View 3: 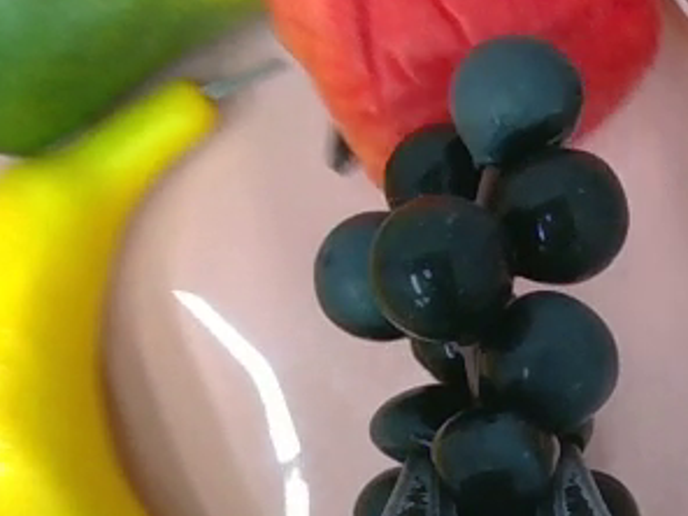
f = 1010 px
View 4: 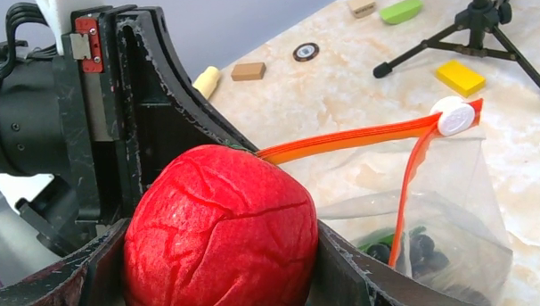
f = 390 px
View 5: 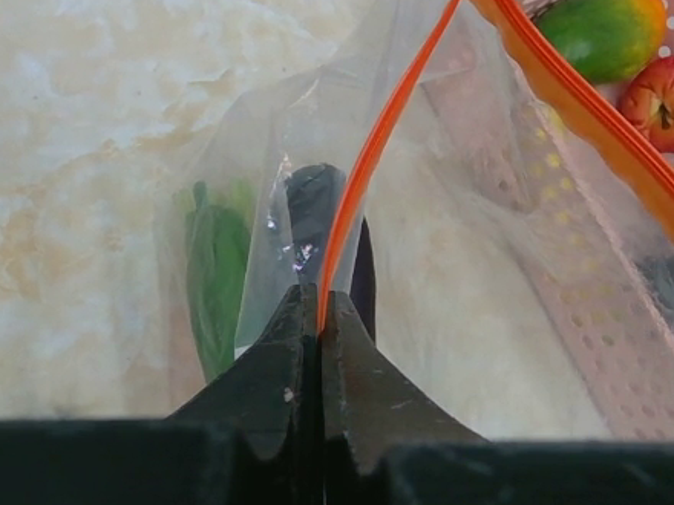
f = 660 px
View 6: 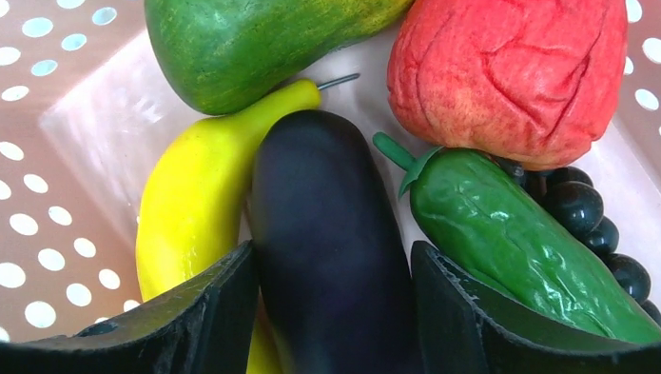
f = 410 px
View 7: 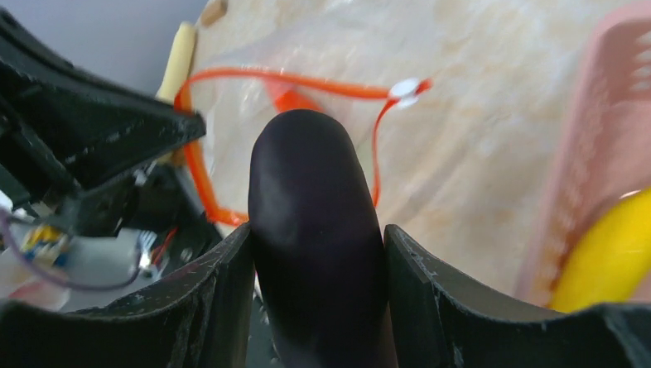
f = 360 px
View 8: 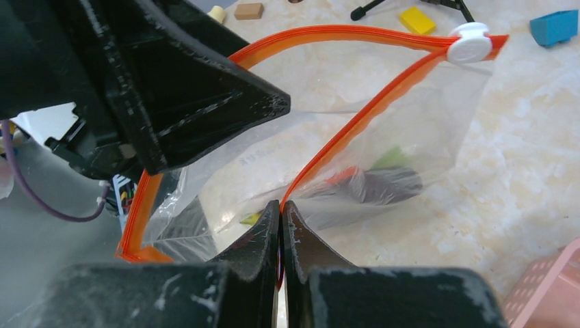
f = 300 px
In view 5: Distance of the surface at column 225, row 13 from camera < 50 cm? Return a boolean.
true
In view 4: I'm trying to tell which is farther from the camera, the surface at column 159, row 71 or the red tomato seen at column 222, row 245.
the surface at column 159, row 71
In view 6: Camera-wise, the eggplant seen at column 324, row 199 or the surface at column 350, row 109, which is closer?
the eggplant seen at column 324, row 199
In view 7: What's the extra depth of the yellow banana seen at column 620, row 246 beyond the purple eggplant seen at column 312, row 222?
approximately 6 cm
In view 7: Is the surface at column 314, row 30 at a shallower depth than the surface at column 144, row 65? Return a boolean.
true
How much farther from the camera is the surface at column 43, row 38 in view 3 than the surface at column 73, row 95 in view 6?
3 cm
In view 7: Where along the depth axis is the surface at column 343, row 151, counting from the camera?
approximately 13 cm
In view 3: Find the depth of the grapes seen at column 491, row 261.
approximately 12 cm
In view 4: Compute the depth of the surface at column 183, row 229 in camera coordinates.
approximately 11 cm
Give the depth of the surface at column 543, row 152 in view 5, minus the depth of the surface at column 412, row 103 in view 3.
19 cm
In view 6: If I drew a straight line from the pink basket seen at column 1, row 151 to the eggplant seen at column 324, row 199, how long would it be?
approximately 12 cm
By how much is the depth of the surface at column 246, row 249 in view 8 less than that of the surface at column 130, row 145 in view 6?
9 cm
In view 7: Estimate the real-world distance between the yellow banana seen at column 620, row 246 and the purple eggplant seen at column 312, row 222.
approximately 17 cm
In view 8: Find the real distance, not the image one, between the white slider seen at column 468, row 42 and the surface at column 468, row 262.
approximately 26 cm
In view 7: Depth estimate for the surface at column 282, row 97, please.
approximately 41 cm
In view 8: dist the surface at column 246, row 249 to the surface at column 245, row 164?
approximately 35 cm
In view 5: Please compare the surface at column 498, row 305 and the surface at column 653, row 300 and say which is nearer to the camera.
the surface at column 653, row 300
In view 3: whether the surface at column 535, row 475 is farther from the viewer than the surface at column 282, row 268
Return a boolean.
false
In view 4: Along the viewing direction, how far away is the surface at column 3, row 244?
approximately 55 cm
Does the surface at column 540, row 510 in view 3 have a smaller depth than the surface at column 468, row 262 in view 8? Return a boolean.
true
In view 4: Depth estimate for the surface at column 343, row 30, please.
approximately 61 cm
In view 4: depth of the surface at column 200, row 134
approximately 18 cm
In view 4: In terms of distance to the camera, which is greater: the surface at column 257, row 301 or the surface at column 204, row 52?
the surface at column 204, row 52
